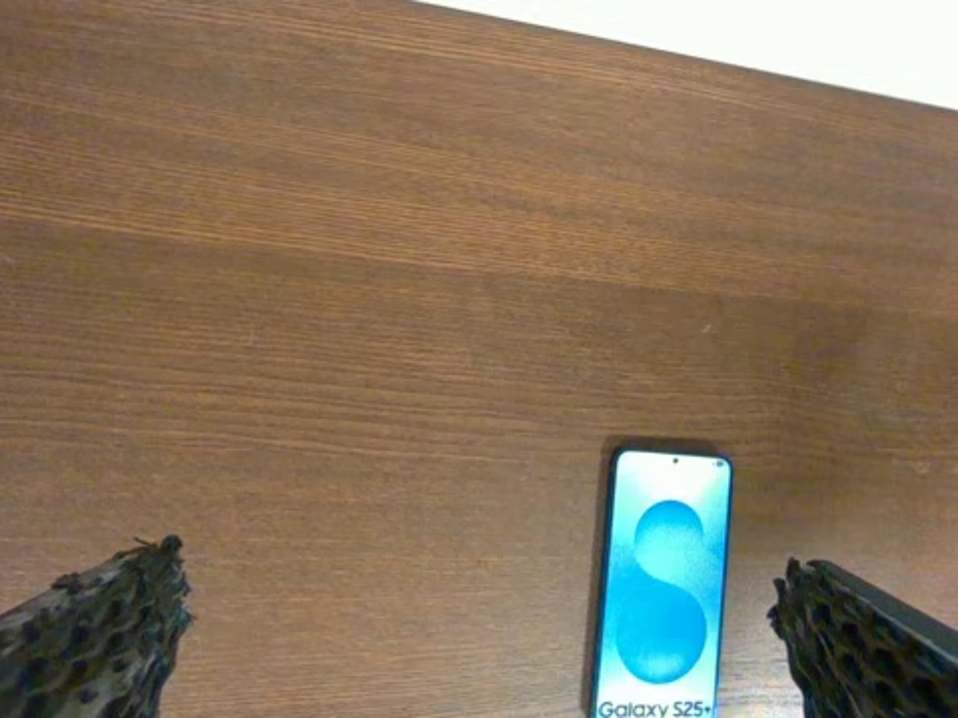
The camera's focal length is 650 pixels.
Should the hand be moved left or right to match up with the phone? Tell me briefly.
That's right.
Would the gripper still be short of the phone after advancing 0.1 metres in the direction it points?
yes
